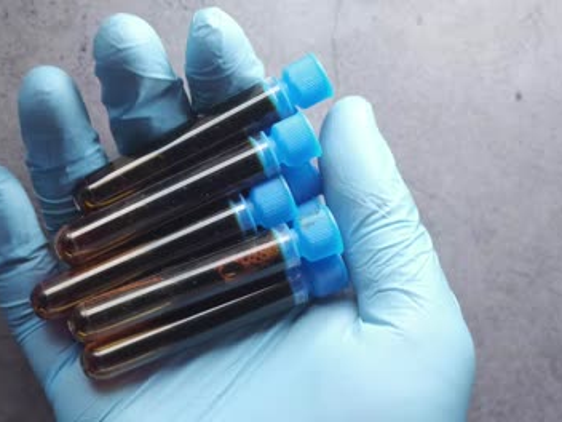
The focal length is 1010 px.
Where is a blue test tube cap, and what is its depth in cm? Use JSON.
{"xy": [316, 232], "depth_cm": 28.1}
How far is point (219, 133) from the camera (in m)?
0.301
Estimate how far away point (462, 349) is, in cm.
29.2
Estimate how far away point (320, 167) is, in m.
0.303
